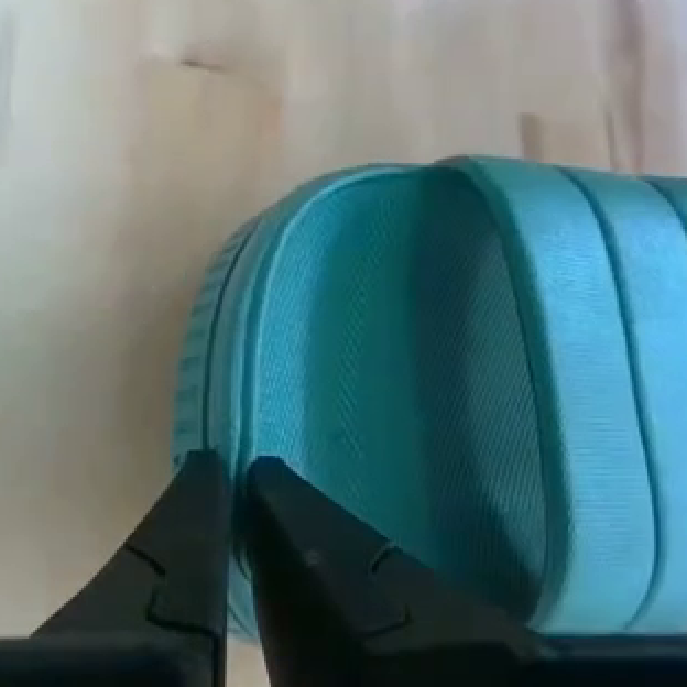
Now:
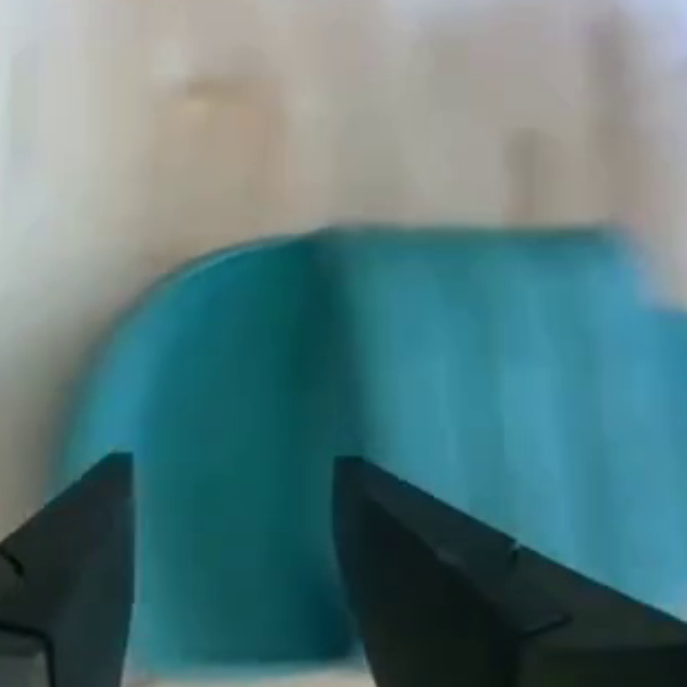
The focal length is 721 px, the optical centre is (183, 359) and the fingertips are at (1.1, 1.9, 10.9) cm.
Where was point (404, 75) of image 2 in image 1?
[409, 56]
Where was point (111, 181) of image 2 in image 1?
[94, 162]
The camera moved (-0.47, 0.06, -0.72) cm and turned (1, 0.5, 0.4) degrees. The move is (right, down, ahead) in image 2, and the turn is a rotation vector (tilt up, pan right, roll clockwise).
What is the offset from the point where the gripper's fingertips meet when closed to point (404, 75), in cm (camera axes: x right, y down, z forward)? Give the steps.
Match in image 1: (409, 56)
Lens distortion: small
Corrected for the turn = (409, 56) rotated by (-1, -0.5, -0.4) degrees = (398, 70)
Parallax in x = 398 - 404 = -6 px, too small to triangulate
Depth by eye ≈ 22.3 cm
Right of the camera = (x - centre x) × depth / focal length = (404 - 183) × 22.3 / 721 = 6.8 cm
Down from the camera = (y - centre y) × depth / focal length = (75 - 359) × 22.3 / 721 = -8.8 cm
From the fingertips = (right, down, depth) - fingertips = (6.8, -8.8, 22.3) - (1.1, 1.9, 10.9) = (5.7, -10.7, 11.4) cm
Would closing now pinch that exact spot? no
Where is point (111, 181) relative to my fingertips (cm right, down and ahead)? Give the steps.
Match in image 1: (94, 162)
Lens distortion: small
Corrected for the turn = (94, 162) rotated by (-1, -0.5, -0.4) degrees = (87, 176)
Parallax in x = 87 - 111 = -24 px
Pixels from centre = 87 - 183 = -96 px
Depth = (focal length × move right - pixels from centre × move ahead) / parallax = (721 × (-0.47) - (-96) × (-0.72)) / (-24) = (-338.87 - 69.12) / (-24) = -407.99 / (-24) = 17.0 cm
Right of the camera = (x - centre x) × depth / focal length = (111 - 183) × 17.0 / 721 = -1.7 cm
Down from the camera = (y - centre y) × depth / focal length = (181 - 359) × 17.0 / 721 = -4.2 cm
From the fingertips = (right, down, depth) - fingertips = (-1.7, -4.2, 17.0) - (1.1, 1.9, 10.9) = (-2.8, -6.1, 6.1) cm
Would closing now pinch that exact spot? no
